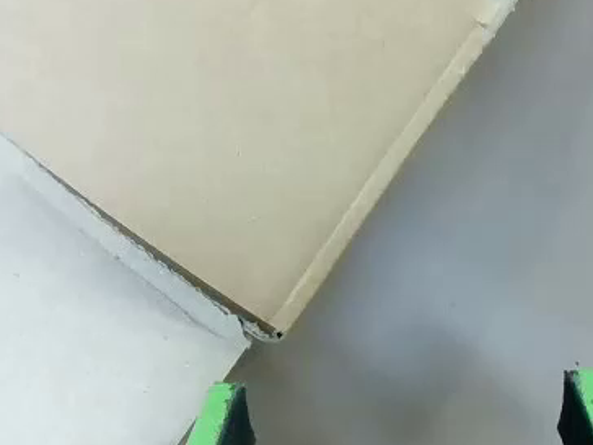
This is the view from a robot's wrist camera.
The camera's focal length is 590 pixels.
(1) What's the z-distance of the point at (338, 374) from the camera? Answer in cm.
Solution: 25.1cm.
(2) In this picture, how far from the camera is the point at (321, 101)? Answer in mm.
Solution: 149mm.
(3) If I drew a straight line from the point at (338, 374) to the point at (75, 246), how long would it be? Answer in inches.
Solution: 5.3in.
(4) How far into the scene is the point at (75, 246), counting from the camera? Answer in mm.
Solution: 158mm.
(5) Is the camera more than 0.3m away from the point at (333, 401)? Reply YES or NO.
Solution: NO.
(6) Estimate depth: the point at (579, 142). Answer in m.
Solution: 0.265m.
